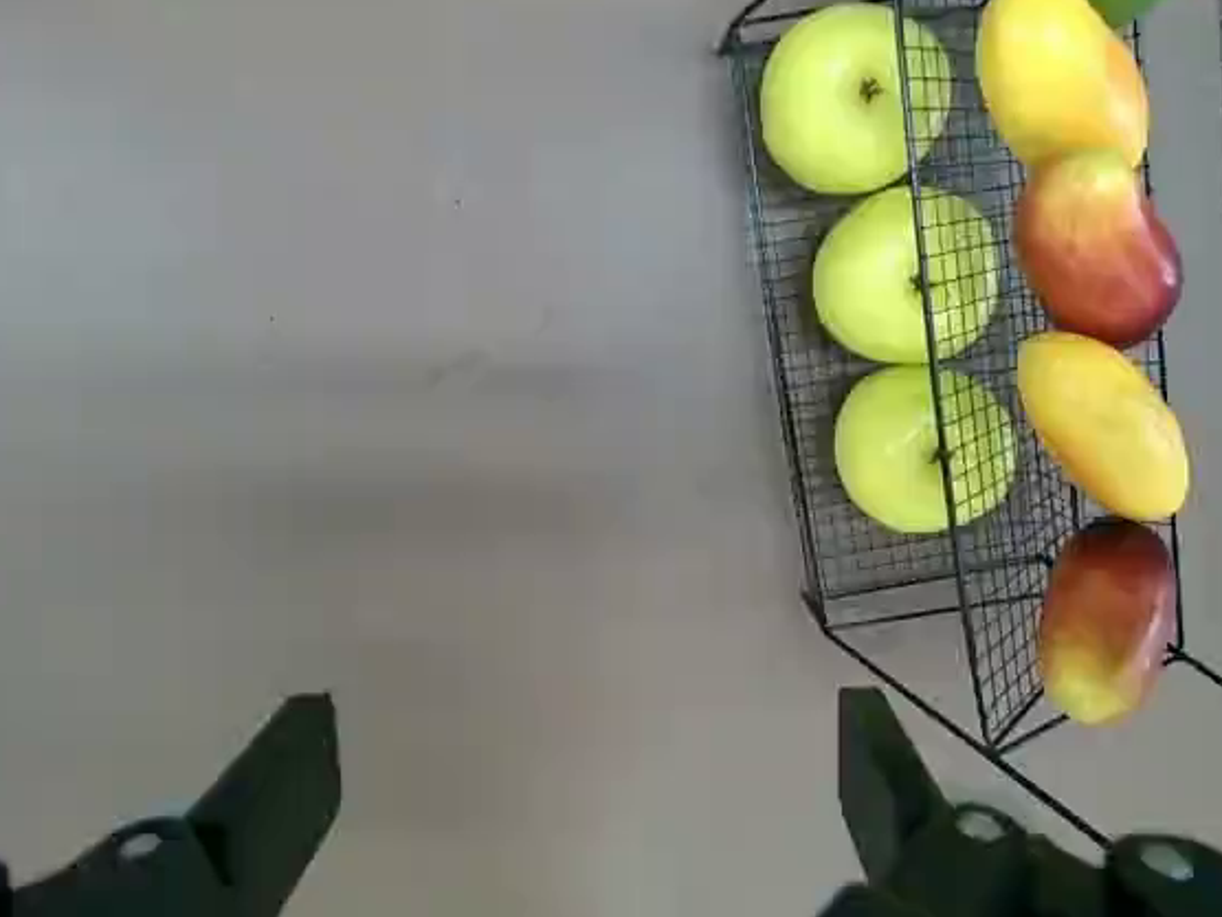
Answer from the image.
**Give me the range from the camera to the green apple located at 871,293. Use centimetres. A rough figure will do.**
50cm.

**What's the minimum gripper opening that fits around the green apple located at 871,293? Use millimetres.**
107mm.

